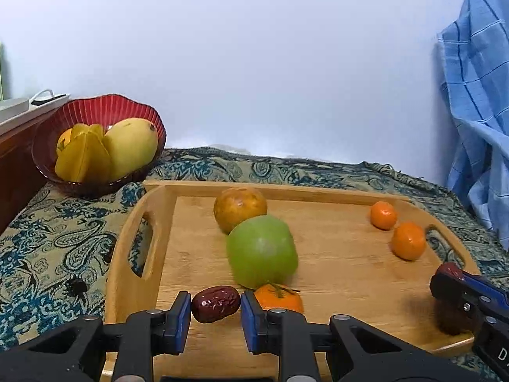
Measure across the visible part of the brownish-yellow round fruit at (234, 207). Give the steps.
True span ~ 5.2 cm
Edge pixels: (214, 218), (261, 193)
Span in the image = sqrt((261 - 214)**2 + (218 - 193)**2) = 53 px
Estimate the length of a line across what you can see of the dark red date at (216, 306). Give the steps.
True span ~ 1.8 cm
Edge pixels: (210, 287), (221, 319)
Span in the image = sqrt((221 - 210)**2 + (319 - 287)**2) = 34 px
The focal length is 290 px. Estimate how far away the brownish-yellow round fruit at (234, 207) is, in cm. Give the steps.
Distance = focal length * true span / span in the image = 290 * 5.2 / 53 = 28.5 cm
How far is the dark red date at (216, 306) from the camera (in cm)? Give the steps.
Distance = focal length * true span / span in the image = 290 * 1.8 / 34 = 15.4 cm
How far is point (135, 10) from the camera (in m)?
0.471
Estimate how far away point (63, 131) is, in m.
0.434
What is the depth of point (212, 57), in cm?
53.5
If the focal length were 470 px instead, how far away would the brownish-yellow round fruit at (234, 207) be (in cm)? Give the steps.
Distance = focal length * true span / span in the image = 470 * 5.2 / 53 = 46.1 cm
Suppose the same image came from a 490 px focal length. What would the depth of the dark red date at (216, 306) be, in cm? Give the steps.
Distance = focal length * true span / span in the image = 490 * 1.8 / 34 = 25.9 cm
